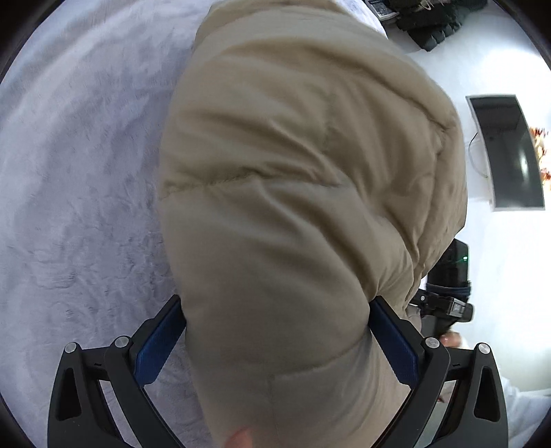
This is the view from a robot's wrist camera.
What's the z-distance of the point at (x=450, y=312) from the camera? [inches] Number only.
7.8
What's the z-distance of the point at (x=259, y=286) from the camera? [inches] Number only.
3.1
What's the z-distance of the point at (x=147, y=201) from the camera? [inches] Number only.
4.5
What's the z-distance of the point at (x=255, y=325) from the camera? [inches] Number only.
3.2
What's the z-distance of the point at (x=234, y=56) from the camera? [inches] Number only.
2.9
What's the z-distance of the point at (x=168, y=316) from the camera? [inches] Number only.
3.3
